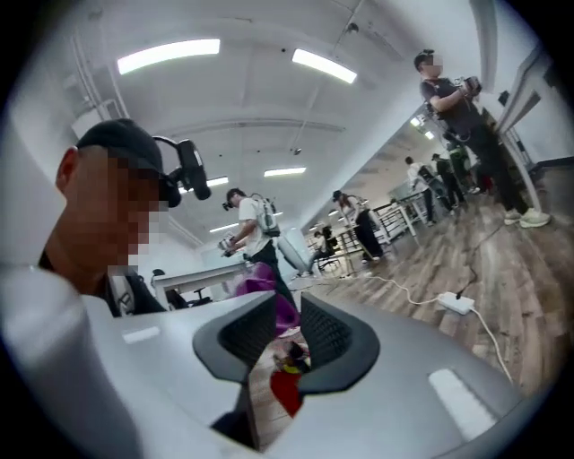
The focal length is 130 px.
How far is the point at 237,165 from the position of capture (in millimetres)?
3699

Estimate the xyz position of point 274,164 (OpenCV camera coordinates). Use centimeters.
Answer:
(-50.6, -205.2, 424.7)

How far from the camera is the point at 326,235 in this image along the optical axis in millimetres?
3754

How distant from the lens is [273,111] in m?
2.386

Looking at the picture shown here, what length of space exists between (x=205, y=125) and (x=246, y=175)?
2.194 metres

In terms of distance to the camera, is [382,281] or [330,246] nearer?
[382,281]

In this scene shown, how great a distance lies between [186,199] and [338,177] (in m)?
5.119

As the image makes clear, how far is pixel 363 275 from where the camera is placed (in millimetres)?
1734

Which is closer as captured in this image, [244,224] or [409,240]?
[244,224]

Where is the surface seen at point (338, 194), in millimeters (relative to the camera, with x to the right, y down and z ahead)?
(945, -616, 2537)

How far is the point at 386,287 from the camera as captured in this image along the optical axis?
1.079 m

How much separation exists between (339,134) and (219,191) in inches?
171.64

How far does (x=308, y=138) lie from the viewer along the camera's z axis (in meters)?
3.512

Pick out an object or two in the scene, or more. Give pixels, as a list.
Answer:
- extinguisher (285, 392)

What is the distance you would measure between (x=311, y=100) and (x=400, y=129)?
2049 mm

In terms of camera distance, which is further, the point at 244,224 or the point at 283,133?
the point at 283,133

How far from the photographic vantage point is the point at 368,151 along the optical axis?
301.3 cm

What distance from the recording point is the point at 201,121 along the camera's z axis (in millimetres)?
1958
